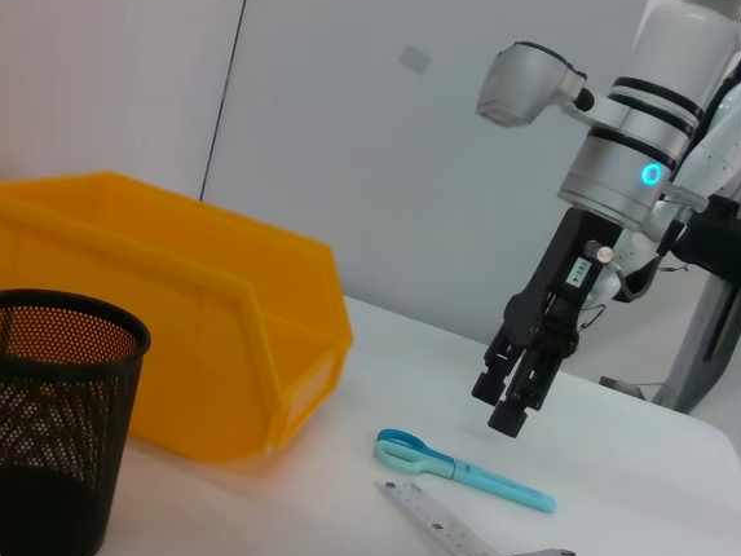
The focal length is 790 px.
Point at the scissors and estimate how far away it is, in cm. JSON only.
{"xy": [459, 467], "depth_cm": 53.6}
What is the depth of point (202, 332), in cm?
43.7
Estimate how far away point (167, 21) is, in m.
0.721
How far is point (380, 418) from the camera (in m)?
0.597
